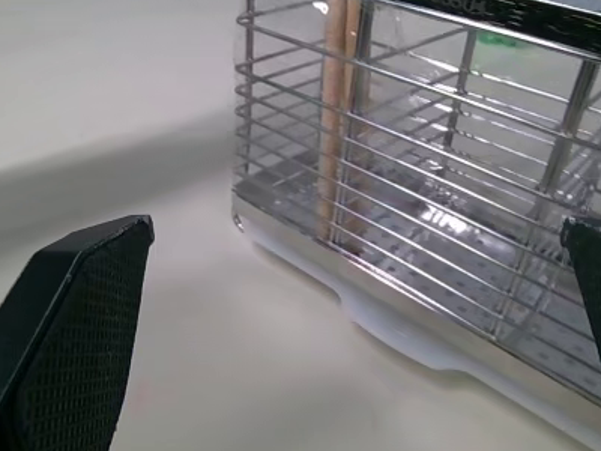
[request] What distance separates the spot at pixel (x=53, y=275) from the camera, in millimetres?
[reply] About 71 mm
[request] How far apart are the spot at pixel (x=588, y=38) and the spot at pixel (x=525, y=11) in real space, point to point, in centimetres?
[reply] About 1.7 cm
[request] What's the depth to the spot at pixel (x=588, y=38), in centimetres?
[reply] About 14.7 cm
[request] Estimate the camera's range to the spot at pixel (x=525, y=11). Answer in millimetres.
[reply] About 154 mm
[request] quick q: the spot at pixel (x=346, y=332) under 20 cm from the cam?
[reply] No
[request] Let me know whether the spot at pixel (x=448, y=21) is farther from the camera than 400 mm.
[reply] No
